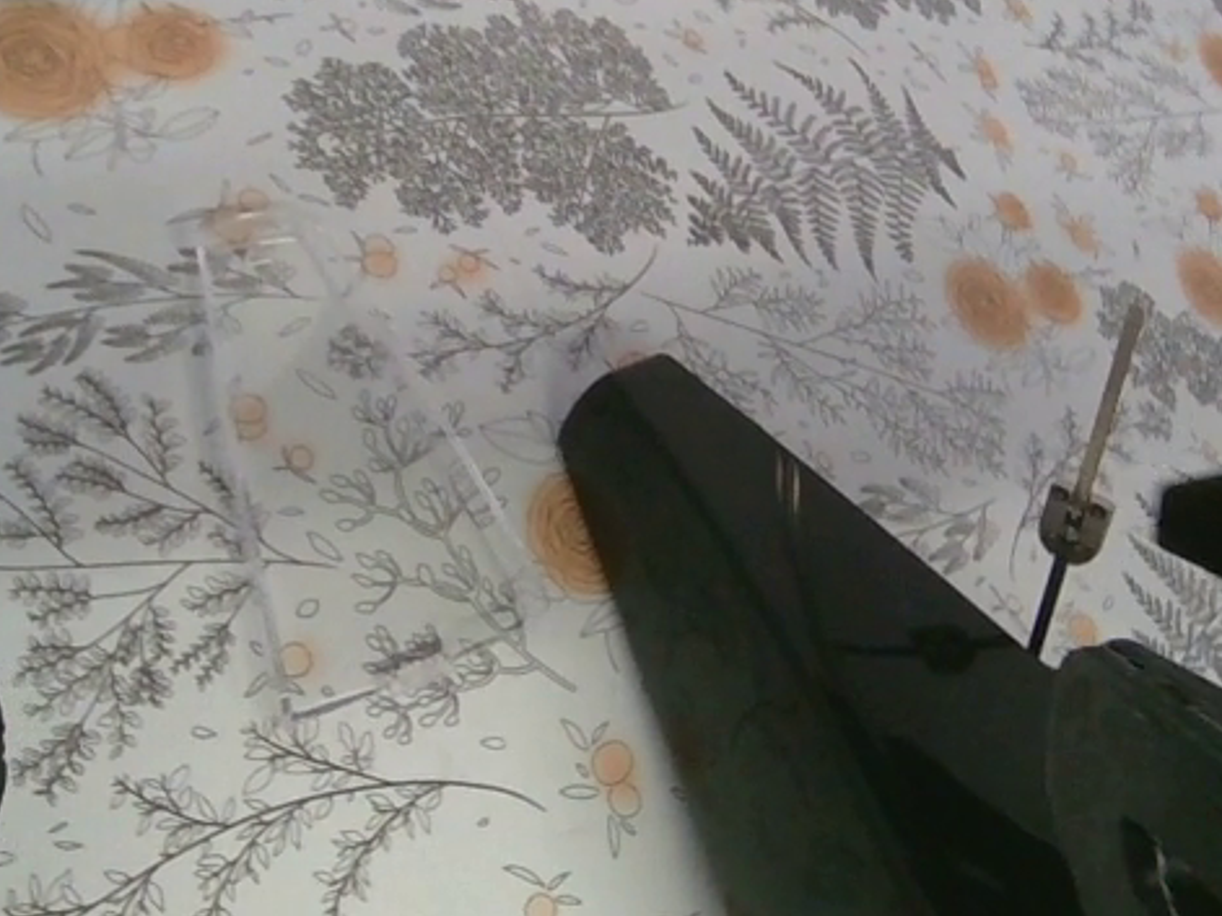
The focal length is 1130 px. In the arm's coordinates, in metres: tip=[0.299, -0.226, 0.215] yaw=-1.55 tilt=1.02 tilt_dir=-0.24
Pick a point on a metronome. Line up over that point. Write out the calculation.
Metronome: pixel (802, 662)
Going straight down, the gripper lands at: (185, 856)
Offset right in the image ≈ 0.124 m
Offset up in the image ≈ 0.038 m
Image right, in the arm's axes = (cos(yaw), sin(yaw)) = (cos(-1.55), sin(-1.55)) = (0.021, -1.000)
Image up, in the arm's axes = (-sin(yaw), cos(yaw)) = (1.000, 0.021)
Move = offset right × image right + offset up × image up = 0.124 × (0.021, -1.000) + 0.038 × (1.000, 0.021) = (0.041, -0.123) m
Goal = tip + move = (0.299, -0.226) + (0.041, -0.123) = (0.340, -0.349) m
Length of the move = √(0.041² + (-0.123)²) = 0.130 m
Already lined up (within 0.02 m)? 0.130 ≥ 0.02, so no
